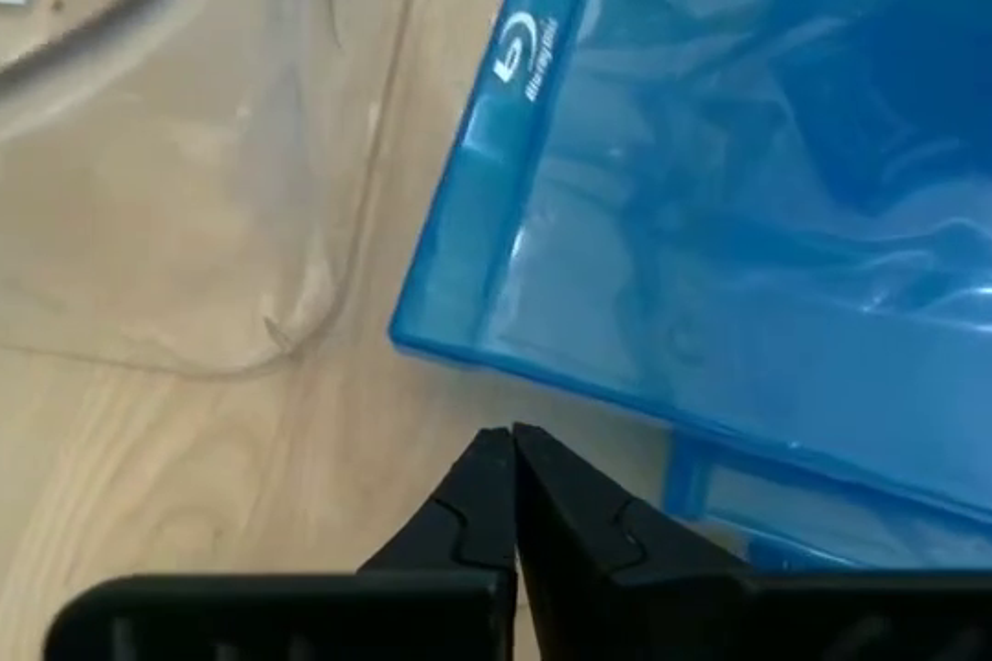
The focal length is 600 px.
<question>What horizontal-and-vertical displacement aligns the gripper with the blue case @ x=724, y=250, in metres? Leave out the unit. Count right and down as positive.</question>
<answer>(0.057, -0.026)</answer>
<question>What's the remaining forward stroke to the blue case @ x=724, y=250, in metres? Leave out the unit.</question>
<answer>0.048</answer>
